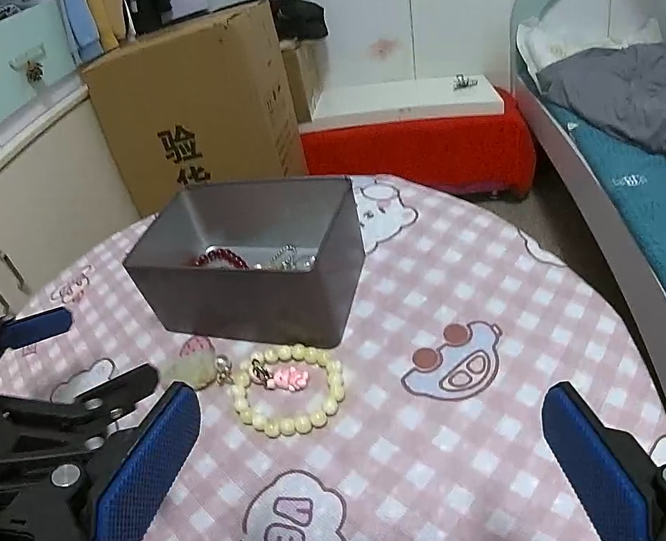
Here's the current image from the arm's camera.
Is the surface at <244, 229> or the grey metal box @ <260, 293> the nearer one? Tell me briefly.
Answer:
The grey metal box @ <260, 293> is closer.
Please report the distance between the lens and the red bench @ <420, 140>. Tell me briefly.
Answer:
Somewhere near 51.0 inches.
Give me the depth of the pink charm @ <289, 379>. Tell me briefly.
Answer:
9.9 inches from the camera.
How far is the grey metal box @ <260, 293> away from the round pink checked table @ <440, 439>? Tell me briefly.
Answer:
The distance is about 5.1 inches.
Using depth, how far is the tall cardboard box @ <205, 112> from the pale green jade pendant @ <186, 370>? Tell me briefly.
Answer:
They're about 32.1 inches apart.
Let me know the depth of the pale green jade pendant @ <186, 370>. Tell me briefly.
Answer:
That's 10.4 inches.
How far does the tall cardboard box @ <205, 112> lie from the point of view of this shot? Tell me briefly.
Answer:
The depth is 36.5 inches.
